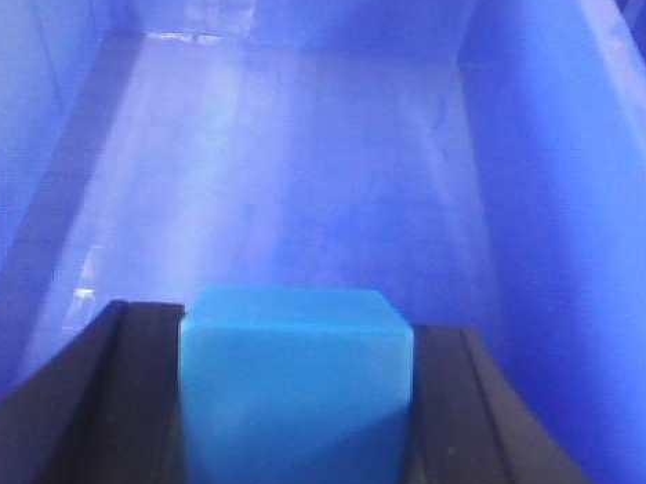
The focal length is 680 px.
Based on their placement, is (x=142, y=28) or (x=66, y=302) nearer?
(x=66, y=302)

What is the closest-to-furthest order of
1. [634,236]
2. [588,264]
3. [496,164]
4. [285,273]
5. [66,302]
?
[634,236] < [588,264] < [66,302] < [285,273] < [496,164]

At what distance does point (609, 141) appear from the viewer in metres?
0.32

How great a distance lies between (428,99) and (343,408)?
1.613ft

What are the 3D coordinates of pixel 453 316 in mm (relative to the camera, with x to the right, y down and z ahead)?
(80, 46, 426)

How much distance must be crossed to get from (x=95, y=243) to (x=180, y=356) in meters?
0.36

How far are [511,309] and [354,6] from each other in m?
0.29

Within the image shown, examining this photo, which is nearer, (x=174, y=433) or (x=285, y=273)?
(x=174, y=433)

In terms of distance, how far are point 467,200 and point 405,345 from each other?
0.41 metres

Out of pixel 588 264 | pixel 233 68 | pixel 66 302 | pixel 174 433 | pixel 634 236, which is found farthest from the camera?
pixel 233 68

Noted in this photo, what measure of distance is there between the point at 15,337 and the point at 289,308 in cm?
32.7

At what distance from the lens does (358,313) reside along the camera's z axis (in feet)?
0.34

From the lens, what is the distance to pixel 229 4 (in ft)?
1.84

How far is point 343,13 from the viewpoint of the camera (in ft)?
1.85

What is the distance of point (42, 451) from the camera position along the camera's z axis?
0.07 meters

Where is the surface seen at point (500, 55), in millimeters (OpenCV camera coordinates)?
(125, -132, 488)

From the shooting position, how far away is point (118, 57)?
21.81 inches

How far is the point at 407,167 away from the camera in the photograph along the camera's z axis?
507mm

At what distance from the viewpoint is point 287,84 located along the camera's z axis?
21.87 inches

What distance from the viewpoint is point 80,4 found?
0.51 meters

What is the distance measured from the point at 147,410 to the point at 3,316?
13.62 inches

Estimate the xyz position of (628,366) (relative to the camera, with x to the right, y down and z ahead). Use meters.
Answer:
(0.122, 0.050, 0.285)

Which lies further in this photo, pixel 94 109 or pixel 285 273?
pixel 94 109
